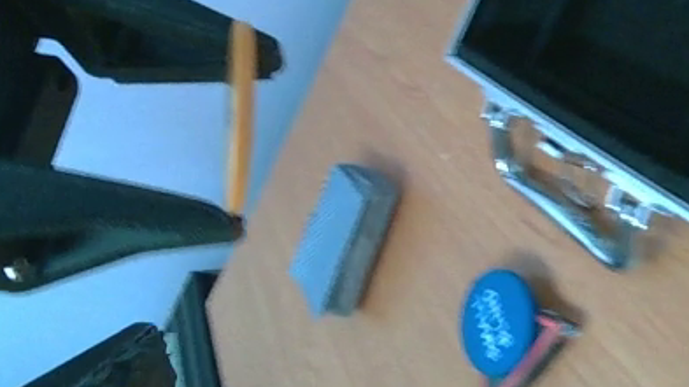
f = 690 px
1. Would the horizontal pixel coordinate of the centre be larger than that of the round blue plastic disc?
no
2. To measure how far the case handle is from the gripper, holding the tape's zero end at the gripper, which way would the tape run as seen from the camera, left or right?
right
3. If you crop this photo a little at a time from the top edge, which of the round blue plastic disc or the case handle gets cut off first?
the case handle
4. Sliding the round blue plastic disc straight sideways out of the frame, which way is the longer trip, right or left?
left
